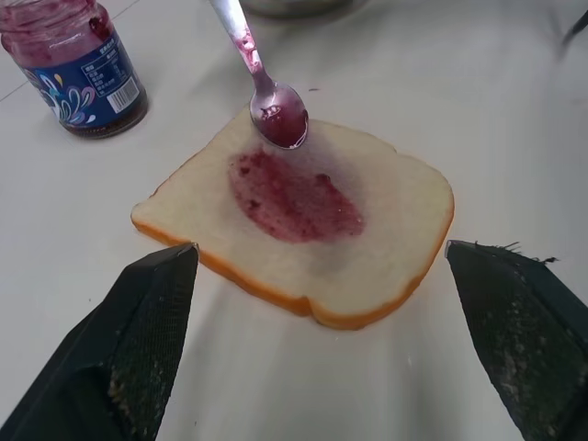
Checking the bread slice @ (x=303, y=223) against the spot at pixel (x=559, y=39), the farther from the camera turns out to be the spot at pixel (x=559, y=39).
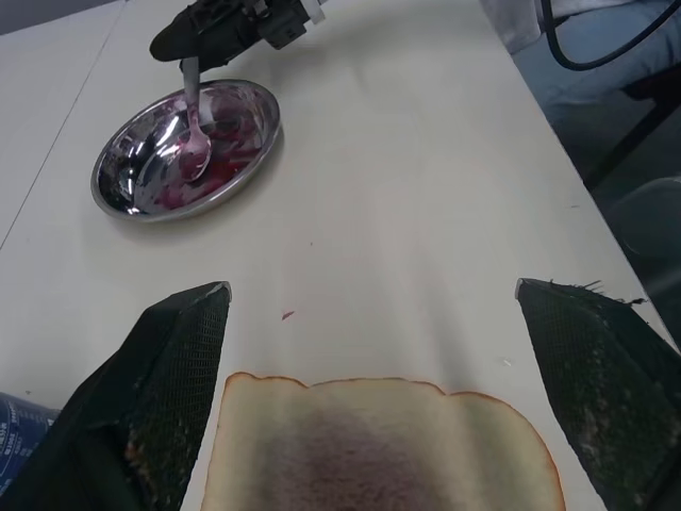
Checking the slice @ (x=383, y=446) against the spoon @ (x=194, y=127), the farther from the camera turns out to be the spoon.
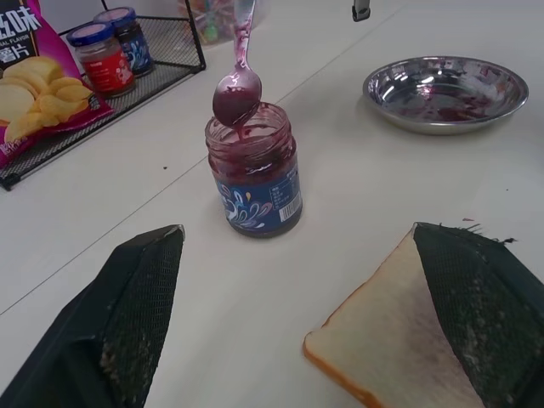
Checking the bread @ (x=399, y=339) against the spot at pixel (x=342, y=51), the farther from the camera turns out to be the spot at pixel (x=342, y=51).
